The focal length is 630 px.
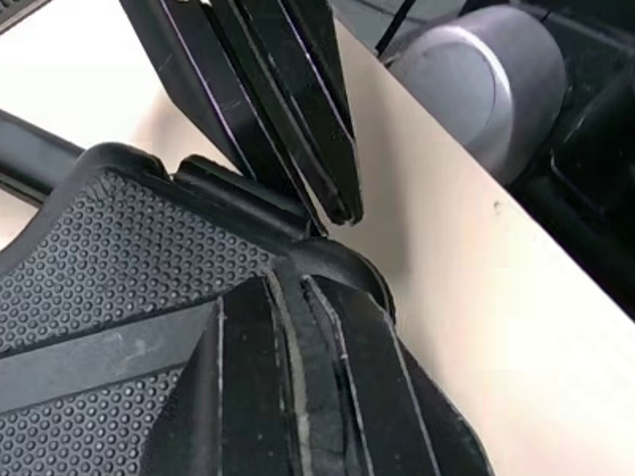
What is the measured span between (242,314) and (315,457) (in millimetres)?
22

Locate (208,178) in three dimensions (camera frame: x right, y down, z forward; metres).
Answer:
(-0.023, -0.012, 0.128)

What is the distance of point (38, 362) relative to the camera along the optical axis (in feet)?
0.34

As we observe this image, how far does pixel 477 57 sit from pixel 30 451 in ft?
0.92

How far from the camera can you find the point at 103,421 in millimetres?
98

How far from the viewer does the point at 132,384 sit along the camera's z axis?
0.332 ft

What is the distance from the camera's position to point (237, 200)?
0.414 feet

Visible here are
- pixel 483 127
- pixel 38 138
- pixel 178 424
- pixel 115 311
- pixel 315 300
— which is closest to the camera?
pixel 178 424

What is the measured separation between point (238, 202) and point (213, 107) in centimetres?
1.9

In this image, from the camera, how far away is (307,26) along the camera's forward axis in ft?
0.41

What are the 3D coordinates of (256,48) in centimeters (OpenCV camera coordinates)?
(-1.2, -3.7, 12.4)

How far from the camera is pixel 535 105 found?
32.2 cm

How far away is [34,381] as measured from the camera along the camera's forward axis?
10.2cm

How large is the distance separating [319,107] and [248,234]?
2.9 cm

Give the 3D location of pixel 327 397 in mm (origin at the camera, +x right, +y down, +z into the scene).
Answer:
(1, 17, 66)

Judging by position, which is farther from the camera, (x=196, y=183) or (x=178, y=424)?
(x=196, y=183)

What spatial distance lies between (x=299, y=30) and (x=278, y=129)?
0.063ft

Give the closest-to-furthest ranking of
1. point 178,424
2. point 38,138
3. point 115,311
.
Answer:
1. point 178,424
2. point 115,311
3. point 38,138

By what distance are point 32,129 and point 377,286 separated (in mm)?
103

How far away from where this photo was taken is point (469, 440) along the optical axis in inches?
2.47

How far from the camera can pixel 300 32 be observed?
0.12 m

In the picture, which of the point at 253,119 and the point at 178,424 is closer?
the point at 178,424

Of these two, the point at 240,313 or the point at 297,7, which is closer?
the point at 240,313
